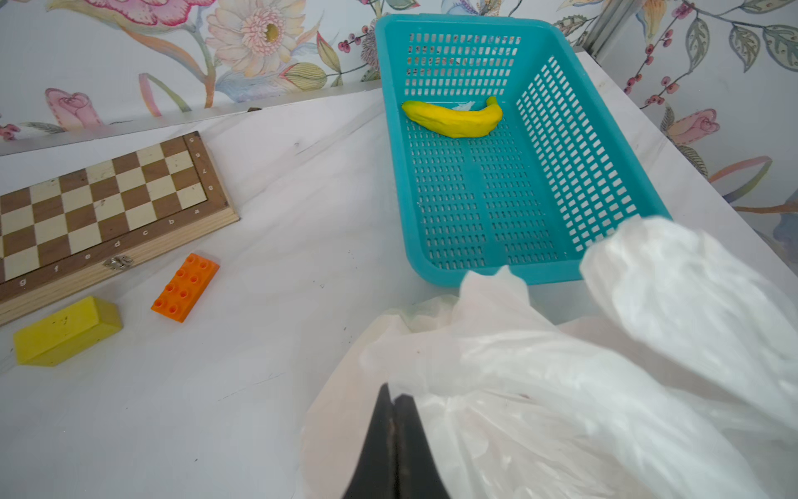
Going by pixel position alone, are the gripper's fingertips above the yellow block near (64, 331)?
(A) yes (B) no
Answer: (B)
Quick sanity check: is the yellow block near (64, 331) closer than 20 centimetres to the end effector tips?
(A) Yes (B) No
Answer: (B)
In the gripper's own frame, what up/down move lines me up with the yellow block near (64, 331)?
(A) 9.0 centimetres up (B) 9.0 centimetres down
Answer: (B)
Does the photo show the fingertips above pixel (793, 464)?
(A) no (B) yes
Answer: (B)
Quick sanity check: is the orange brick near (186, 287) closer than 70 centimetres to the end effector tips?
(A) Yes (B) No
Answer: (A)
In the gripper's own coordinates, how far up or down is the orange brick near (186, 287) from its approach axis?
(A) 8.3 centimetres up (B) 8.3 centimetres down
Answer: (B)
